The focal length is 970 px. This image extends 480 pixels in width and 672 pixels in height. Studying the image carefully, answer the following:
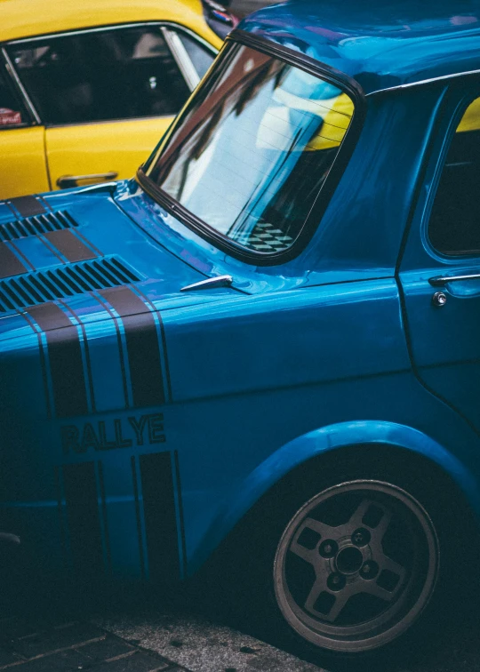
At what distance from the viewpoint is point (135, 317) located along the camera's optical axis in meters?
2.78

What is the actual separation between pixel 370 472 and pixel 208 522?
529 millimetres

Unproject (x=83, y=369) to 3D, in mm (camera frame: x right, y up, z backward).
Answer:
(-440, -93, -2727)

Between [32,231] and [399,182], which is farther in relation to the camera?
[32,231]

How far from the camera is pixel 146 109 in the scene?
206 inches

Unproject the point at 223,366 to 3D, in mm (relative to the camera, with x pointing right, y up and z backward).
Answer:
(-48, -89, -2820)

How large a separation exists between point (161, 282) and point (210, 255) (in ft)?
0.81

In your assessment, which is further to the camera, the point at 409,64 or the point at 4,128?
the point at 4,128

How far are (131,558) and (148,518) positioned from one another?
14 cm

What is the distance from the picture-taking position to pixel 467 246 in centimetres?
308

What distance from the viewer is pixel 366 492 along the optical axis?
3.07 meters

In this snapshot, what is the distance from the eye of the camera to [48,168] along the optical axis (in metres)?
5.07

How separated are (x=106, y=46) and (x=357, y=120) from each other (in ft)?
8.63

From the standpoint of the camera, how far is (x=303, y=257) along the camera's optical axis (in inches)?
118

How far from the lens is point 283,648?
3.19 metres

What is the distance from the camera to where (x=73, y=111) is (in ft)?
17.0

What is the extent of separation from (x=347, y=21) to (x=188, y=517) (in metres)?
1.79

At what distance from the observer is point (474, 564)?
10.7ft

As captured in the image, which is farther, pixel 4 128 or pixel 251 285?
pixel 4 128

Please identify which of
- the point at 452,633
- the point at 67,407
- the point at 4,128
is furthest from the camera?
the point at 4,128

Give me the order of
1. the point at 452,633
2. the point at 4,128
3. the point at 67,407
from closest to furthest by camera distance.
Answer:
the point at 67,407 → the point at 452,633 → the point at 4,128

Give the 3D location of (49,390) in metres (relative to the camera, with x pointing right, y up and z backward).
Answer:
(-0.53, -0.15, -2.72)

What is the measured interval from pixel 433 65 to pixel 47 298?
137 centimetres
